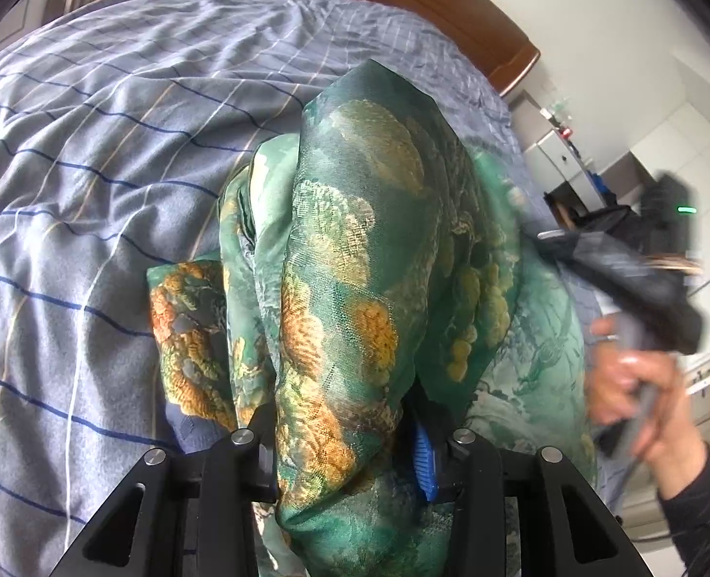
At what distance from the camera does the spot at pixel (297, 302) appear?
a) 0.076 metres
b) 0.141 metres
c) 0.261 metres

a) 0.076 metres

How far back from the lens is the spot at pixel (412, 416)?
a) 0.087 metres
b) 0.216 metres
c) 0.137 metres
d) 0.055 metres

a) 0.087 metres

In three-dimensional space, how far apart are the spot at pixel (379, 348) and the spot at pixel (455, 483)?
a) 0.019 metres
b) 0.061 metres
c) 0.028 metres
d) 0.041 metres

d) 0.041 metres

